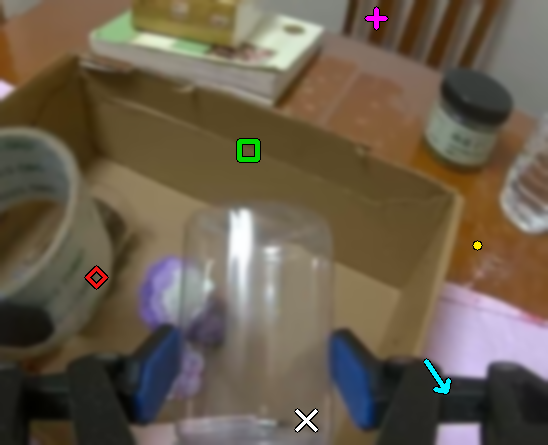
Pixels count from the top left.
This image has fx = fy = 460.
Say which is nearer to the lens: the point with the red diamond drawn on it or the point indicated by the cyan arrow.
the point indicated by the cyan arrow

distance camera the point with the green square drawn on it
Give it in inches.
12.3 inches

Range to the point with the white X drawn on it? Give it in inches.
4.4 inches

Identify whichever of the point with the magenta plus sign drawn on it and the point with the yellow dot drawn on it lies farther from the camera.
the point with the magenta plus sign drawn on it

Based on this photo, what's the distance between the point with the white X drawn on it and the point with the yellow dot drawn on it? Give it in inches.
12.3 inches

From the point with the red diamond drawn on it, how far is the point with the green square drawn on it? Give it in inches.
6.6 inches

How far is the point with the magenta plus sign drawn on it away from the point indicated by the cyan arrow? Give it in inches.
47.2 inches

